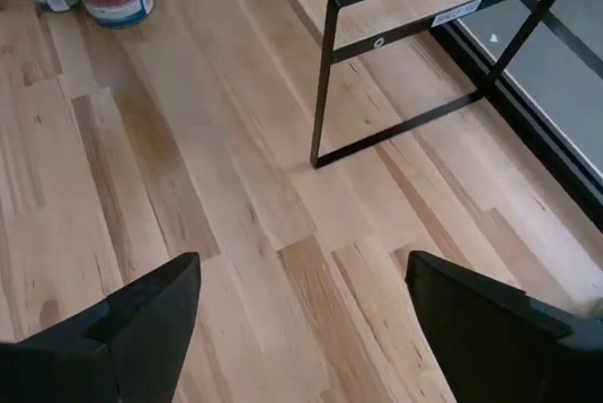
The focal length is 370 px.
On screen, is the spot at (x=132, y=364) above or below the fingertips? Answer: below
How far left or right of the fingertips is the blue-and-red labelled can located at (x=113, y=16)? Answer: 7.9 in to the left
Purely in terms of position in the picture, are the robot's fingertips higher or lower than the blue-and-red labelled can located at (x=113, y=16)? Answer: lower
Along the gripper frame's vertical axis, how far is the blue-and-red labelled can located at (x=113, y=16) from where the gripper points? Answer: 4.4 in up
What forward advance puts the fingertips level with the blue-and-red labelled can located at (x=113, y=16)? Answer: roughly 14.8 in
